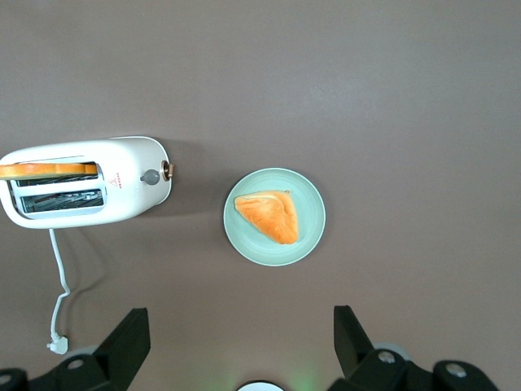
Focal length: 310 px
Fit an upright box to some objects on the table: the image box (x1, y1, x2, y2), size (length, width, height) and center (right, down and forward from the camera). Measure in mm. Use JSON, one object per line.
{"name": "light green plate", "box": [224, 168, 326, 266], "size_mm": [198, 198, 16], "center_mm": [29, 45, 633]}

